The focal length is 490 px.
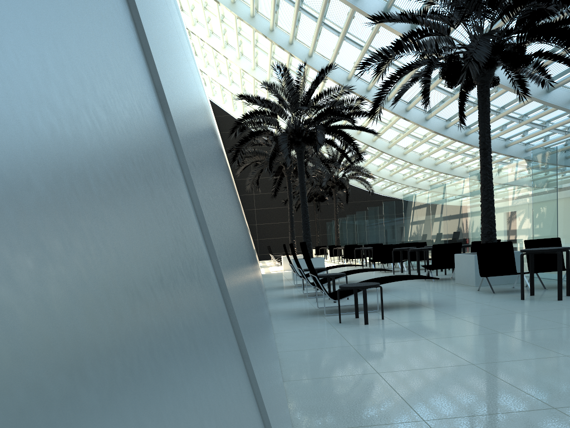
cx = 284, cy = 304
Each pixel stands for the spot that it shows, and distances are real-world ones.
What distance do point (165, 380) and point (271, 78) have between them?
94.5 feet

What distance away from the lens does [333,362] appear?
4.55 meters

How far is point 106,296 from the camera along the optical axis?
42cm

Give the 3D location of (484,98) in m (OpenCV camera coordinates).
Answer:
(4.07, -4.19, 9.91)

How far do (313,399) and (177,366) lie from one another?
299 centimetres

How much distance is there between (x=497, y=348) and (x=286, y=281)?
1068cm

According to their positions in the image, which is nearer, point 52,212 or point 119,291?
point 52,212

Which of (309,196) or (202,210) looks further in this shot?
(309,196)

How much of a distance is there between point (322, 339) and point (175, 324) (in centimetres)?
508

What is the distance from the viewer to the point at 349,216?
29.3 meters

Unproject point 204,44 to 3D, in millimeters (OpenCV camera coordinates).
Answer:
(-4860, -15558, 29124)

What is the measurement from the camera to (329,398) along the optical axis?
3521 mm

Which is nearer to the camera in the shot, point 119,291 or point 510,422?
point 119,291

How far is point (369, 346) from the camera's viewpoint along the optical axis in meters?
5.09

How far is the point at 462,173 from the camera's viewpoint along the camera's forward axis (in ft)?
91.0

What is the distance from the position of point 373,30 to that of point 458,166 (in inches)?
494

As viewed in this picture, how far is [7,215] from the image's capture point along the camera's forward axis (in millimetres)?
290

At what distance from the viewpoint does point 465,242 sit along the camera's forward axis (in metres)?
14.1

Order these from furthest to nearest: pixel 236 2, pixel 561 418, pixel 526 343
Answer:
pixel 236 2
pixel 526 343
pixel 561 418

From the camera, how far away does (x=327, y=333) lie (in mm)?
6018

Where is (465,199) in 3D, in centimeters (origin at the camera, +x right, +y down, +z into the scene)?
(516, -299, 1387)

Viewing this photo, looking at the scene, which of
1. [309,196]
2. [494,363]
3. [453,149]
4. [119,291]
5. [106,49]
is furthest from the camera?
[309,196]

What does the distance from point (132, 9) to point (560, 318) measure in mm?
5949
